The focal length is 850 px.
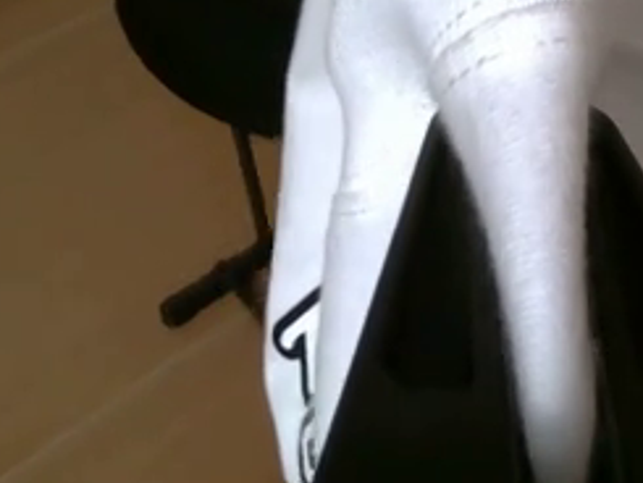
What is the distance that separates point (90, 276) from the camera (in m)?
1.360

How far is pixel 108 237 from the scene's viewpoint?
1.395 meters

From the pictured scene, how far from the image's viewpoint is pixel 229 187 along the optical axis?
1.443 m

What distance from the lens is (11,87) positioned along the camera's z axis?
155.5cm

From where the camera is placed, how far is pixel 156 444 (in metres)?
1.223

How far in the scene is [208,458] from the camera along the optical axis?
1211 mm

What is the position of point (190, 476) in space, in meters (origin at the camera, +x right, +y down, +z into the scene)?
(-0.168, 0.311, 1.199)

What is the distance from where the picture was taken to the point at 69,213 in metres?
1.421

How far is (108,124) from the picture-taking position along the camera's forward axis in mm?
1510

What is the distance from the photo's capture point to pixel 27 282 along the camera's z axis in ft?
4.454
